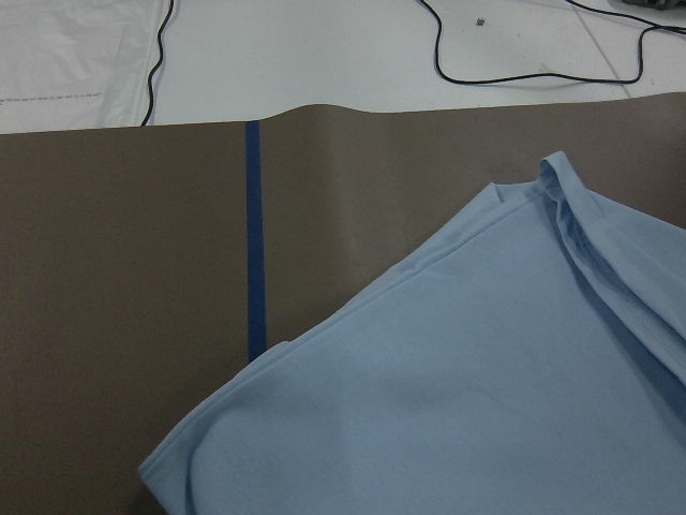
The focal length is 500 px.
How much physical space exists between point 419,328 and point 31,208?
256 millimetres

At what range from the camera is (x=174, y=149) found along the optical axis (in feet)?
1.15

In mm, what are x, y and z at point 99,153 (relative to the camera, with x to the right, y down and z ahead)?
(-169, -74, 345)

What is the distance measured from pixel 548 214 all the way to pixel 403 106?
0.26 m

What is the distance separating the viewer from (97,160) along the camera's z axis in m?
0.34

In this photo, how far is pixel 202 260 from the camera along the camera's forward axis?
0.30 m

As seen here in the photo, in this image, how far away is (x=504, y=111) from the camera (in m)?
0.38

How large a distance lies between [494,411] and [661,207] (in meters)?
0.20

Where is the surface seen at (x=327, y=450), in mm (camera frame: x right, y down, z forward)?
(-8, 92, 241)

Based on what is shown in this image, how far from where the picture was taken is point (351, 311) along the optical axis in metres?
0.28

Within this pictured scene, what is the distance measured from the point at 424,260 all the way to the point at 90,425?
202 mm

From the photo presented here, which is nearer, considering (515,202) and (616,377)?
(616,377)

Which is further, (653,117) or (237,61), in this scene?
(237,61)

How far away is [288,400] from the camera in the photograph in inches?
9.87

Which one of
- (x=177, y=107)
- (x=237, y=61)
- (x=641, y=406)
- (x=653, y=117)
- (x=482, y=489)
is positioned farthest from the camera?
(x=237, y=61)

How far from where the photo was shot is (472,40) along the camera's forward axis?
0.60 metres

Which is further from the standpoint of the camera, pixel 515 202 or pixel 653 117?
pixel 653 117

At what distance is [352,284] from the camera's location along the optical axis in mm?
297

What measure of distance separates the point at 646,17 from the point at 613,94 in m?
0.18

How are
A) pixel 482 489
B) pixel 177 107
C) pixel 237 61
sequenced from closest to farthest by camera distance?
pixel 482 489
pixel 177 107
pixel 237 61

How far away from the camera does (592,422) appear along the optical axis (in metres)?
0.26

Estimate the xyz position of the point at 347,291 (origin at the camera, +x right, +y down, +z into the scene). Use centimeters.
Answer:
(0.3, 1.8, 29.4)

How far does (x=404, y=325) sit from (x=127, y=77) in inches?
17.55
